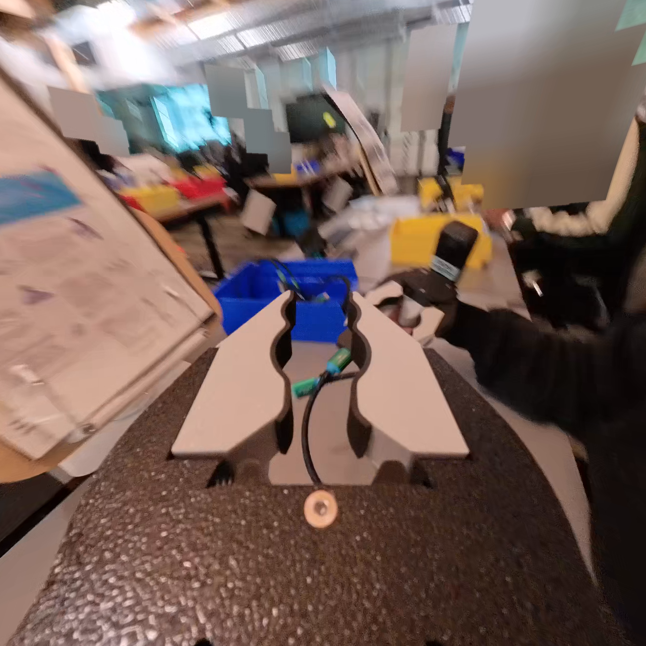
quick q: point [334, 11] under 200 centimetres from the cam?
no
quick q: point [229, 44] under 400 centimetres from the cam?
no
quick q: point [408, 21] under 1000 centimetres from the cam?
yes
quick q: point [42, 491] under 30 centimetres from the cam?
no
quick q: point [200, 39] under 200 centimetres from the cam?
no
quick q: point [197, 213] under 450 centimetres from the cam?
yes
